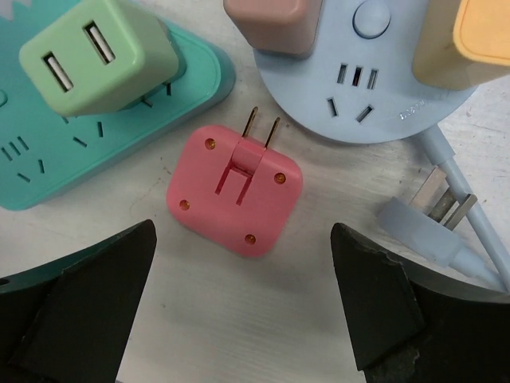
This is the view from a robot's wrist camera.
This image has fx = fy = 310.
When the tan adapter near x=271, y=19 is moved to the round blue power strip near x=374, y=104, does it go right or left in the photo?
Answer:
Right.
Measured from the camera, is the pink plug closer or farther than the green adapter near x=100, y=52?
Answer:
Farther.
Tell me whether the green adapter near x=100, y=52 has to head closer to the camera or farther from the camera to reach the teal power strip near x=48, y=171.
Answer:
Farther.
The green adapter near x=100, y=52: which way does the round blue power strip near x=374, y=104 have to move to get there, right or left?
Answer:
Left.
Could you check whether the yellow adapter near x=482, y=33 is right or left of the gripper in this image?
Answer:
Right.
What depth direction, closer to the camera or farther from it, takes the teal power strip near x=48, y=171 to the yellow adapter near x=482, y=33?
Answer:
Closer.
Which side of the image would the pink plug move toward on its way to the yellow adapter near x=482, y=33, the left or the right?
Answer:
Right.
